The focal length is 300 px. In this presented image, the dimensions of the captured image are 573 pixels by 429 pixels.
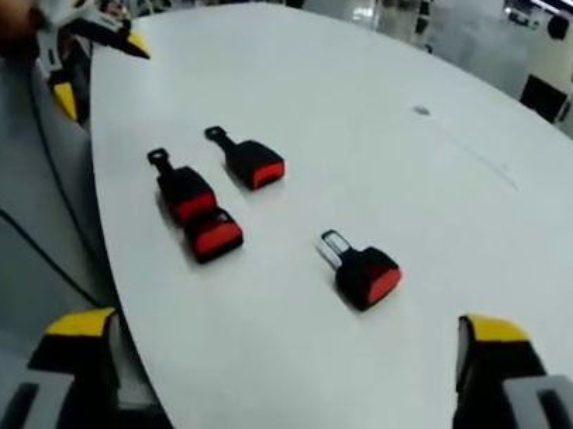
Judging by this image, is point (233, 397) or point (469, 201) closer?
point (233, 397)

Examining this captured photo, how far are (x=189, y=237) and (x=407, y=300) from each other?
219 millimetres

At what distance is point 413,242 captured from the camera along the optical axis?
1.052 ft

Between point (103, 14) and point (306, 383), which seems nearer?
point (306, 383)

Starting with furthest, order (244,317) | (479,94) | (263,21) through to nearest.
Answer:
(263,21) > (479,94) > (244,317)

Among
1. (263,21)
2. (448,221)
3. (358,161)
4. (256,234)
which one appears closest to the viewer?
(256,234)

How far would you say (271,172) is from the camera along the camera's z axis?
35.1 cm

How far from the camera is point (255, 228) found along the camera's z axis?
317 millimetres

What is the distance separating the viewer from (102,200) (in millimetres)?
324

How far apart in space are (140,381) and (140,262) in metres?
0.122

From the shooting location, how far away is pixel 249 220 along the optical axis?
1.067ft

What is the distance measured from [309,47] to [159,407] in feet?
3.165

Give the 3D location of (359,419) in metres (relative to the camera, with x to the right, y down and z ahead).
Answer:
(0.059, 0.164, 0.191)

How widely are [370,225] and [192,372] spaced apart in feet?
0.792

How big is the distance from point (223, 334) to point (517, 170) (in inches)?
22.97

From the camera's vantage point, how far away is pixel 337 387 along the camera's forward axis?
0.210 m

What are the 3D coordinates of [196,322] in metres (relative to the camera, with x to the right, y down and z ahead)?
(-0.077, 0.095, 0.239)

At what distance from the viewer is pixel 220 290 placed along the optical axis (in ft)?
0.863

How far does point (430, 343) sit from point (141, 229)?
12.46 inches

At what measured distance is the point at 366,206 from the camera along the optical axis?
355 mm

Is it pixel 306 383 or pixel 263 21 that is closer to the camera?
pixel 306 383

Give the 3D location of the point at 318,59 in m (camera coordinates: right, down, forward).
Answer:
(0.094, -0.429, 0.749)

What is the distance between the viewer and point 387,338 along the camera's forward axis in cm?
24.2
